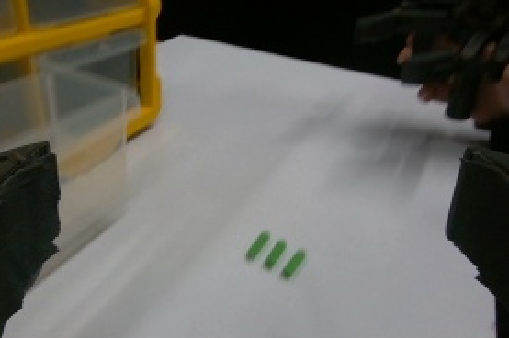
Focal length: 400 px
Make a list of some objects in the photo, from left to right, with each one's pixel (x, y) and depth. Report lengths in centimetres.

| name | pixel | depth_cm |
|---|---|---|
| green stick | [274, 254] | 26.9 |
| green stick | [298, 258] | 26.7 |

